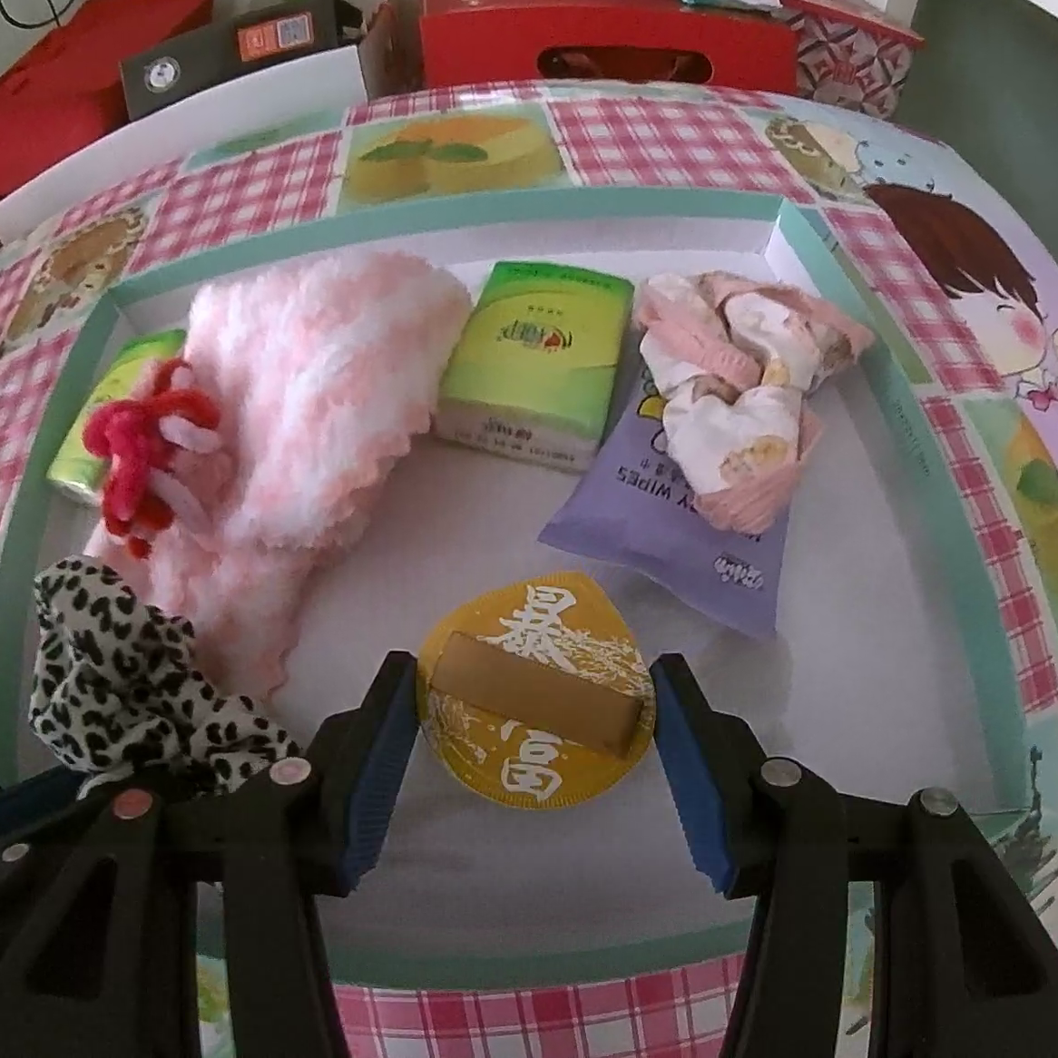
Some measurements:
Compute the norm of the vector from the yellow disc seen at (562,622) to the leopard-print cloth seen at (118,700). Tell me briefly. About 10.1 cm.
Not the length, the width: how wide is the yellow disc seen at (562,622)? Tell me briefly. 4.8 cm or so.
